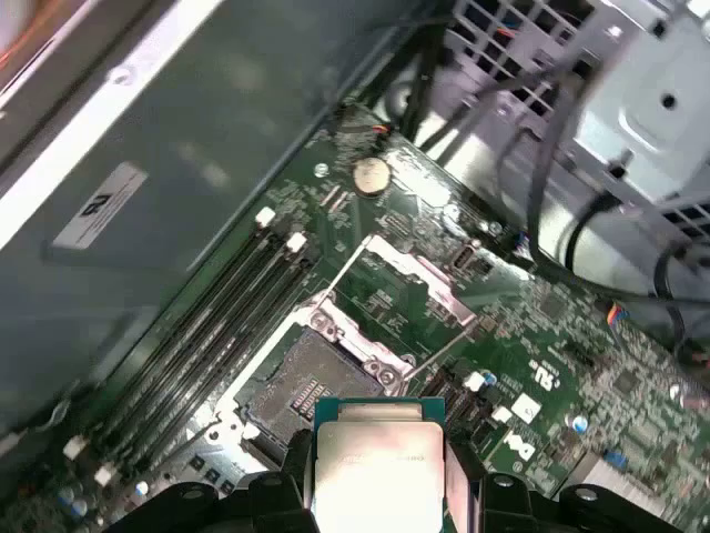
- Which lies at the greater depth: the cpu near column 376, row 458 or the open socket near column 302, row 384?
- the open socket
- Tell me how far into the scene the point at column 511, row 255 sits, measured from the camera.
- 25 cm
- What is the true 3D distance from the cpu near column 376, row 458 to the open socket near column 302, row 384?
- 10 cm
